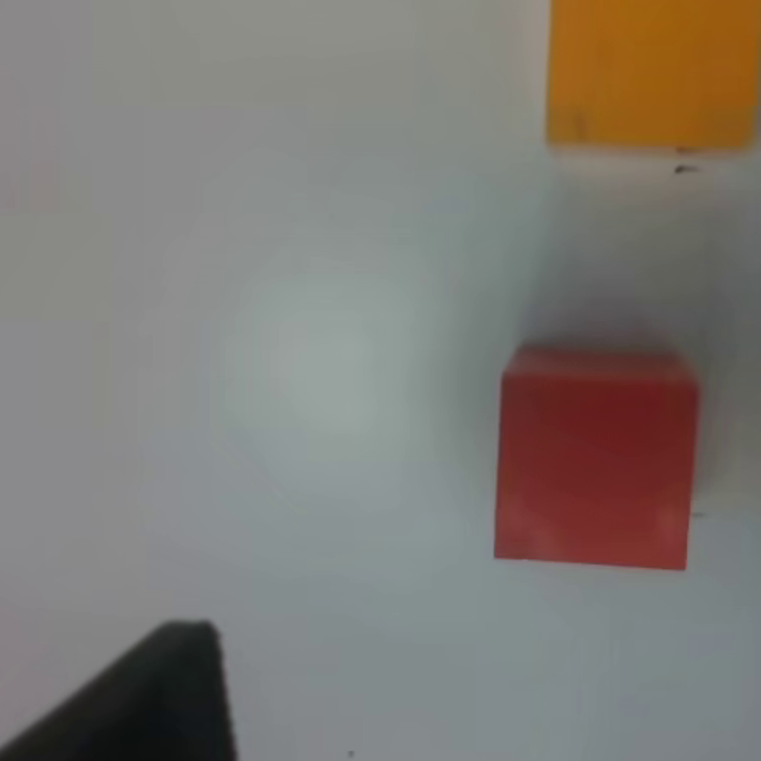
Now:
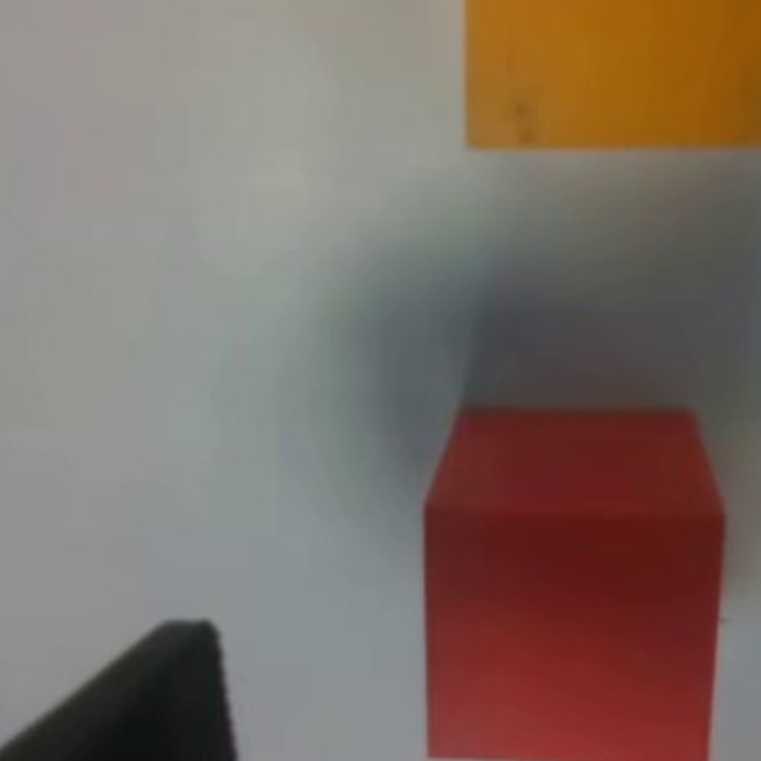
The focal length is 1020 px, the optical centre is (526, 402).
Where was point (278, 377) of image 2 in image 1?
[389, 324]
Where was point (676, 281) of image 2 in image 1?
[670, 265]
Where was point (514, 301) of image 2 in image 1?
[558, 275]
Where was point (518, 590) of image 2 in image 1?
[561, 434]
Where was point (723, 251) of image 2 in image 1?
[703, 245]
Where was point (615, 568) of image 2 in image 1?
[626, 420]
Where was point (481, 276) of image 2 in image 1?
[535, 257]
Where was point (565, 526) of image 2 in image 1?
[594, 390]
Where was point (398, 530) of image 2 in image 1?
[467, 440]
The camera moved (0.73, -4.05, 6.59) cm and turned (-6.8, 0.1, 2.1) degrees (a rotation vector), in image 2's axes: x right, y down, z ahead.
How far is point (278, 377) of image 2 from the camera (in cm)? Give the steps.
Match in image 1: (389, 324)
Lens distortion: small
Corrected for the turn = (389, 324) rotated by (6.8, -0.1, -2.1) degrees = (380, 206)
Shift in y = 206 - 377 = -171 px
Pixels from centre = 206 - 402 = -196 px
Depth = (focal length * move down - pixels from centre * move ahead) / shift = (1020 * (-4.05) - (-196) * 6.59) / (-171) = (-4131 - (-1291.64)) / (-171) = -2839.36 / (-171) = 16.6 cm
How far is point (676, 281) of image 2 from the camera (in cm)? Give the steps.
Match in image 1: (670, 265)
Lens distortion: small
Corrected for the turn = (670, 265) rotated by (6.8, -0.1, -2.1) degrees = (664, 134)
Shift in y = 134 - 281 = -147 px
Pixels from centre = 134 - 402 = -268 px
Depth = (focal length * move down - pixels from centre * move ahead) / shift = (1020 * (-4.05) - (-268) * 6.59) / (-147) = (-4131 - (-1766.12)) / (-147) = -2364.88 / (-147) = 16.1 cm
